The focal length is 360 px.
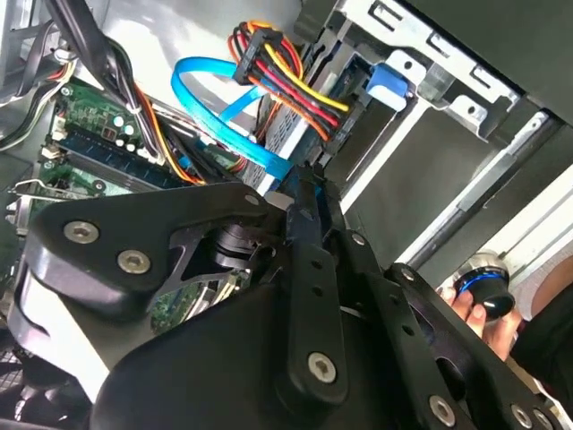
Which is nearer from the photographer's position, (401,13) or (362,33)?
(401,13)

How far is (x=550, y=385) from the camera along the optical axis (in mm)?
591

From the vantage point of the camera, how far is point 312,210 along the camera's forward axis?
0.123m

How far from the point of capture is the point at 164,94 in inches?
11.61

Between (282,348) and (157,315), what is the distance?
39.0cm

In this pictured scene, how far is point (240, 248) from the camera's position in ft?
0.355

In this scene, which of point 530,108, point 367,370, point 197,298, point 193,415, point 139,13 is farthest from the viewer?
point 197,298

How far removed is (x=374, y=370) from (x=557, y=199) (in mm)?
404

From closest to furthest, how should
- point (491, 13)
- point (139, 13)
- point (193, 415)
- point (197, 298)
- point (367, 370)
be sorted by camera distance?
point (193, 415)
point (367, 370)
point (491, 13)
point (139, 13)
point (197, 298)

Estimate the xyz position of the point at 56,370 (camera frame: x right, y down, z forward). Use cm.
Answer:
(-20.5, 14.1, 31.5)

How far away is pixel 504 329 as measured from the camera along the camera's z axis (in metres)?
0.412

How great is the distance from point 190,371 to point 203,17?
27.2cm

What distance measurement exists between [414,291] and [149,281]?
8.0 centimetres

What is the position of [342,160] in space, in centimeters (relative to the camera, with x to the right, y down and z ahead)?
(2.7, -2.5, 16.7)

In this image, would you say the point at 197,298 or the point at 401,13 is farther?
the point at 197,298

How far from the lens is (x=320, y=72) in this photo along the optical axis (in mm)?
184

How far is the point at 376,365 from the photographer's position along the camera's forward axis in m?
0.078

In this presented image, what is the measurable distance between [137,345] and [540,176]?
167 millimetres

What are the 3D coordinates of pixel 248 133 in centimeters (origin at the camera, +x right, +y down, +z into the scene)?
(-3.1, -7.0, 30.9)

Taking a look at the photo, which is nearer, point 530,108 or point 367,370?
point 367,370

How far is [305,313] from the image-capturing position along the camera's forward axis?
73mm

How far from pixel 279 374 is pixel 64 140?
0.284 meters

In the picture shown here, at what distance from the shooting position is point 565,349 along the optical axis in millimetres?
544
